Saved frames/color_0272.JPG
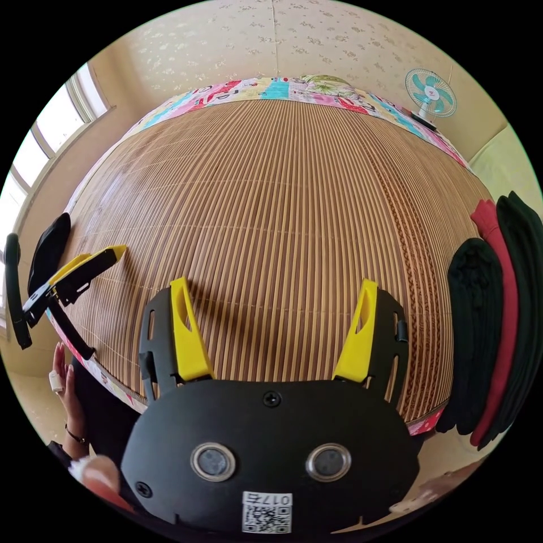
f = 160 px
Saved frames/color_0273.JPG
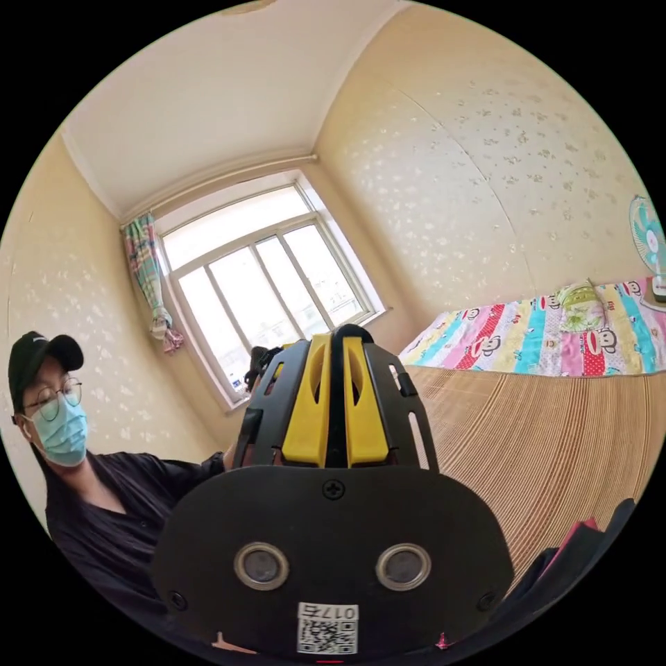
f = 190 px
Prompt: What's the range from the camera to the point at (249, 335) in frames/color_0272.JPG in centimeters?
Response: 11.3 centimeters.

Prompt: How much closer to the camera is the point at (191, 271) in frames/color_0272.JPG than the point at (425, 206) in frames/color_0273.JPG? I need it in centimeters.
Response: 89.7 centimeters.

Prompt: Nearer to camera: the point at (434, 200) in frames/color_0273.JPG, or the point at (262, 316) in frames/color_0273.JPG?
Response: The point at (434, 200) in frames/color_0273.JPG.

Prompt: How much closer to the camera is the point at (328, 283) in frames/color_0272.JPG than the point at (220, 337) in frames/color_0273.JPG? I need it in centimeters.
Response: 115.9 centimeters.

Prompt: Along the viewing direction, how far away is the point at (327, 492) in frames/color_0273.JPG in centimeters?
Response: 4.4 centimeters.

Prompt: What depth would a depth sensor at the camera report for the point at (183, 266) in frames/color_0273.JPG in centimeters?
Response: 118.4 centimeters.

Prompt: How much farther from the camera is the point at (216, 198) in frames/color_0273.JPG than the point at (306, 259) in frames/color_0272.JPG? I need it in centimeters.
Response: 103.5 centimeters.

